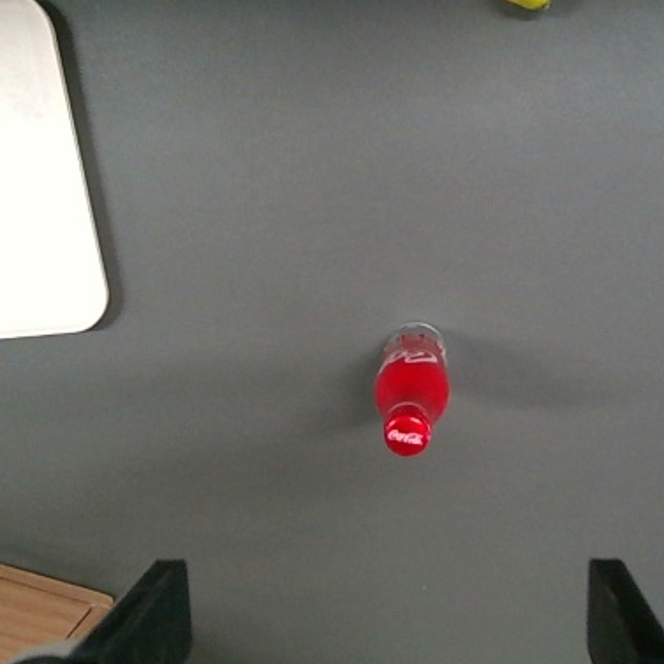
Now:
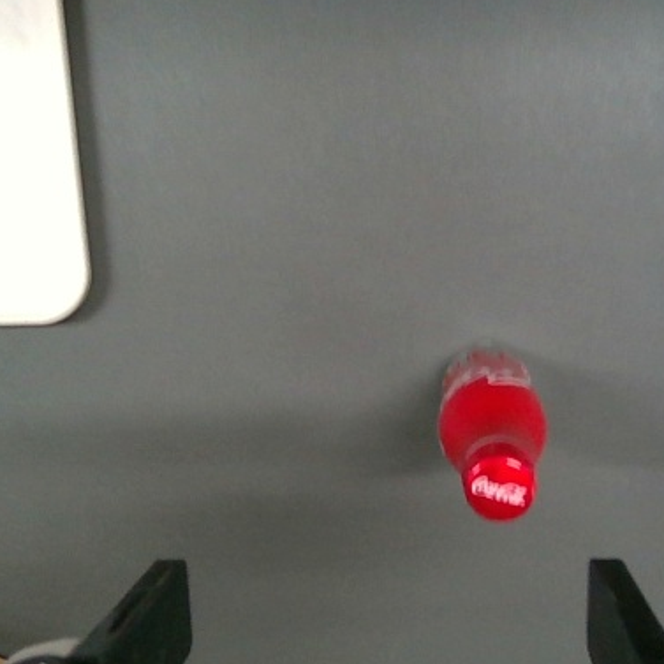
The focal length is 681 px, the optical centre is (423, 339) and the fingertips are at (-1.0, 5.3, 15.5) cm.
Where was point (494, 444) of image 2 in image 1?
[404, 406]
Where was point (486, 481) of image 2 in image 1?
[397, 432]
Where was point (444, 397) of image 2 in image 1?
[380, 369]
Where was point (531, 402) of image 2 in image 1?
[437, 372]
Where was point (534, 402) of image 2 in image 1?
[440, 372]
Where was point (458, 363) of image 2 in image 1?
[391, 343]
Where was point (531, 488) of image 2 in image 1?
[426, 434]
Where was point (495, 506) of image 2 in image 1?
[404, 446]
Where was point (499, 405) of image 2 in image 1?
[411, 378]
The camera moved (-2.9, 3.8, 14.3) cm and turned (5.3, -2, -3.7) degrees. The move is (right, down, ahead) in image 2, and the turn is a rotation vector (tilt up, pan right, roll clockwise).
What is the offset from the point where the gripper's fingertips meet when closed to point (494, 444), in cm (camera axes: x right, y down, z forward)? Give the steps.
In image 1: (404, 406)
Lens distortion: small
Corrected for the turn = (404, 406) rotated by (-5.3, 2, 3.7) degrees = (421, 470)
Parallax in x = 421 - 494 = -73 px
Pixels from centre = 421 - 423 = -2 px
Depth = (focal length * move right - pixels from centre * move ahead) / parallax = (681 * (-2.9) - (-2) * 14.3) / (-73) = (-1974.9 - (-28.6)) / (-73) = -1946.3 / (-73) = 26.7 cm
Right of the camera = (x - centre x) * depth / focal length = (494 - 423) * 26.7 / 681 = 2.8 cm
Down from the camera = (y - centre y) * depth / focal length = (444 - 339) * 26.7 / 681 = 4.1 cm
Offset = (right, down, depth) - fingertips = (2.8, 4.1, 26.7) - (-1.0, 5.3, 15.5) = (3.8, -1.2, 11.2) cm
If I closed now, would that point be between the fingertips? no
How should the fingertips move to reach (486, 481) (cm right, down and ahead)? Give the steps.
In image 1: (397, 432)
Lens distortion: small
Corrected for the turn = (397, 432) rotated by (-5.3, 2, 3.7) degrees = (412, 496)
Parallax in x = 412 - 486 = -74 px
Pixels from centre = 412 - 423 = -11 px
Depth = (focal length * move right - pixels from centre * move ahead) / parallax = (681 * (-2.9) - (-11) * 14.3) / (-74) = (-1974.9 - (-157.3)) / (-74) = -1817.6 / (-74) = 24.6 cm
Right of the camera = (x - centre x) * depth / focal length = (486 - 423) * 24.6 / 681 = 2.3 cm
Down from the camera = (y - centre y) * depth / focal length = (481 - 339) * 24.6 / 681 = 5.1 cm
Offset = (right, down, depth) - fingertips = (2.3, 5.1, 24.6) - (-1.0, 5.3, 15.5) = (3.3, -0.2, 9.1) cm
If I closed now, would that point be between the fingertips? no
